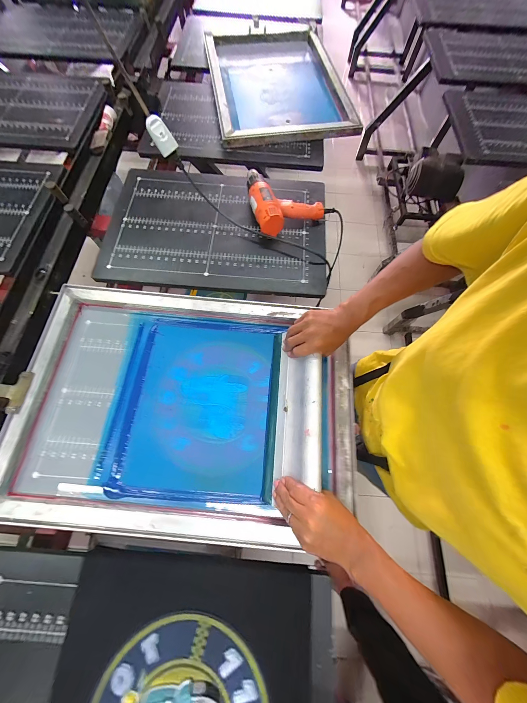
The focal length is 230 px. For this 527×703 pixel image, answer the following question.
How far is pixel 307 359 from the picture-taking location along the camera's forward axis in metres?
0.420

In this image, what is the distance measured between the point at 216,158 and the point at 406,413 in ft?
3.025

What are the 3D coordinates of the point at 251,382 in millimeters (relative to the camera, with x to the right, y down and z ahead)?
(-25, 68, 502)

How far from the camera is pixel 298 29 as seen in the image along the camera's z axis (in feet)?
3.254

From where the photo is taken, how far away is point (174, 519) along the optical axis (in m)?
0.397

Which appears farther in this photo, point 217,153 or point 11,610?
point 217,153

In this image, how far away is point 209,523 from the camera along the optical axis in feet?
1.312

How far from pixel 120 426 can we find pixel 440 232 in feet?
2.080

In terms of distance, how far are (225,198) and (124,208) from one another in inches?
11.49

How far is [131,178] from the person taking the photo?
0.679 metres

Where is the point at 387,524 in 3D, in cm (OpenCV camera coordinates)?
(68.0, 94.5, 125.8)

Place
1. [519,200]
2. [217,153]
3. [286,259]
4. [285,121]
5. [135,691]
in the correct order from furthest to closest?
[285,121] → [217,153] → [286,259] → [135,691] → [519,200]

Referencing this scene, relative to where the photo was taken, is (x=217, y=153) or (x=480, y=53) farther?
(x=480, y=53)

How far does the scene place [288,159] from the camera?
2.439 feet

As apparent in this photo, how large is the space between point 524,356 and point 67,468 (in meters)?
0.672

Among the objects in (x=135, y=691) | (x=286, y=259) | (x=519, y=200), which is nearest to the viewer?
(x=519, y=200)

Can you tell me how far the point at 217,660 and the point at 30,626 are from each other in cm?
30.4

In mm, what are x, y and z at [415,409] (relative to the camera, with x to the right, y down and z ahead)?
(192, 73, 290)

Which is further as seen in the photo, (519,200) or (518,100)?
(518,100)

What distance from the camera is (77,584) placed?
0.392 meters

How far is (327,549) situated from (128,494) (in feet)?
1.183

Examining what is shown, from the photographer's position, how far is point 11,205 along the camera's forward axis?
0.669 metres

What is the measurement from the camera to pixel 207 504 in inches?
16.86
